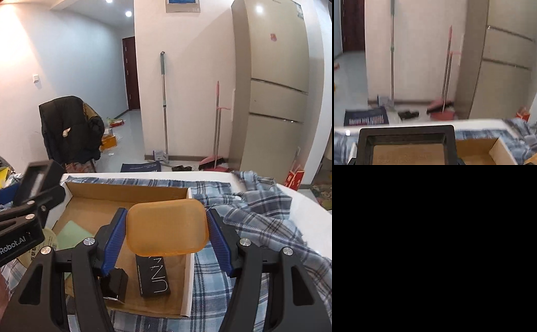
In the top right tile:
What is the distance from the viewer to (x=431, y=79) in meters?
1.657

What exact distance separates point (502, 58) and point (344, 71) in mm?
2525

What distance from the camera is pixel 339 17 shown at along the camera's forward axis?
3.412 meters

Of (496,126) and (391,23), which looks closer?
(496,126)

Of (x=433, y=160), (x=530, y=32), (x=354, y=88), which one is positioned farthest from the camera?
(x=354, y=88)

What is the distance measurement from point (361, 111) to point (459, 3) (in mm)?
1449

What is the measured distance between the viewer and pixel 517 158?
0.248 metres

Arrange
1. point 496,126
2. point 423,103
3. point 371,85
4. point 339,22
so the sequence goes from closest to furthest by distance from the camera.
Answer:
1. point 496,126
2. point 371,85
3. point 423,103
4. point 339,22

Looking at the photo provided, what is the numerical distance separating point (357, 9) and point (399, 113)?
3267mm

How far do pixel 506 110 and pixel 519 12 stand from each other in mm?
876

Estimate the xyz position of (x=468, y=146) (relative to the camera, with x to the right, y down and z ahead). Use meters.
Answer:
(0.056, 0.101, 0.246)

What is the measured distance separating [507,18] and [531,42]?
30.9cm

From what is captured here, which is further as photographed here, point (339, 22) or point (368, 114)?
point (339, 22)

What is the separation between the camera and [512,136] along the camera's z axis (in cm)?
32.5

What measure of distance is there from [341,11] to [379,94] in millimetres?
3199

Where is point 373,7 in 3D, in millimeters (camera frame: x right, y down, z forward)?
(-527, -725, 1305)

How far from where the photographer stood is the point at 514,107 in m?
1.406

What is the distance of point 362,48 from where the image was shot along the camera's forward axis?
12.605 feet

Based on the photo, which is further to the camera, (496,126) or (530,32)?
(530,32)

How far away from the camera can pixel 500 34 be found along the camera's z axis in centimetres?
110.4

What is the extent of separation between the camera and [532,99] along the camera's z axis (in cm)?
151.0

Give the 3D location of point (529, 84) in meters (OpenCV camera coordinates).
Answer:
(1.029, -0.034, 1.557)

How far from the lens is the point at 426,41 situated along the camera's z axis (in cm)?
150.8
